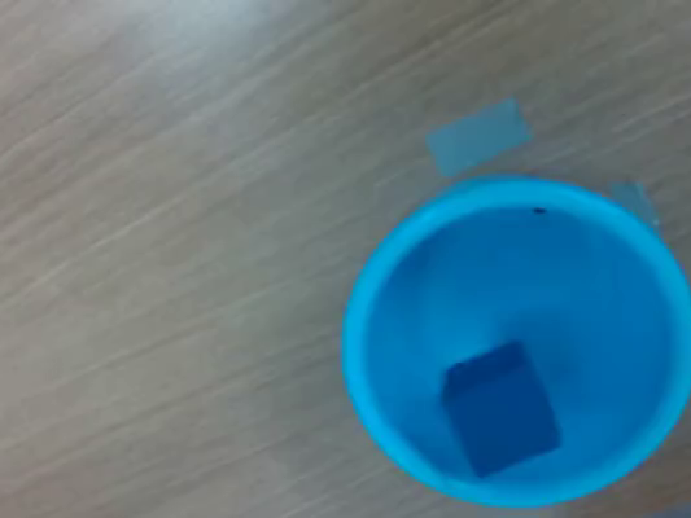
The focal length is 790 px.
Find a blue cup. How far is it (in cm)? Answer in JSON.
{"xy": [358, 350], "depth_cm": 23.3}
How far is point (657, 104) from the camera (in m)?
0.272
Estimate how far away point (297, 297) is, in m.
0.301
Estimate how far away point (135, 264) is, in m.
0.301
